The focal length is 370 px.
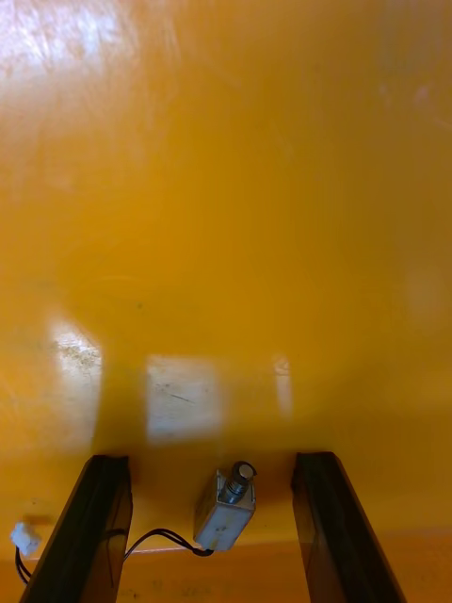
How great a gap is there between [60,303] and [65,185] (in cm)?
2.4

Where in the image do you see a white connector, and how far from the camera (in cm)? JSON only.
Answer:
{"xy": [23, 539], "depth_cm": 11.0}

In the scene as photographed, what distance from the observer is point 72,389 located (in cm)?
8.4

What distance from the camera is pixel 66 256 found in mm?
67

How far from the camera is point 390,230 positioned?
6.4cm

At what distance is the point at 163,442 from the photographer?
9.3 centimetres

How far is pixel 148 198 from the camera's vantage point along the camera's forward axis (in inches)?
2.41

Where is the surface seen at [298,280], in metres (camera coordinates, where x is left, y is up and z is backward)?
(-0.015, 0.002, -0.069)

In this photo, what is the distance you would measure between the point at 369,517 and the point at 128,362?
0.290 feet

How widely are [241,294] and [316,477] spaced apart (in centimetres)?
5.1

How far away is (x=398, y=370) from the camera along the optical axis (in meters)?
0.081

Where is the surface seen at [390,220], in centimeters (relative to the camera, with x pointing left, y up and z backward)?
(-3.0, 1.2, -6.3)

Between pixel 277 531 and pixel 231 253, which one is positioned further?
pixel 277 531

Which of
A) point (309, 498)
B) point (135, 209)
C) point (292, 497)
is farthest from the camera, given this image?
point (292, 497)

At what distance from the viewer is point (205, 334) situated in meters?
0.076

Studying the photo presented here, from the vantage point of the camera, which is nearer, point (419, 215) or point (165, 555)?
point (419, 215)

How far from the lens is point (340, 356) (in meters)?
0.079

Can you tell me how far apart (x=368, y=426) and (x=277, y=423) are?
2.3cm
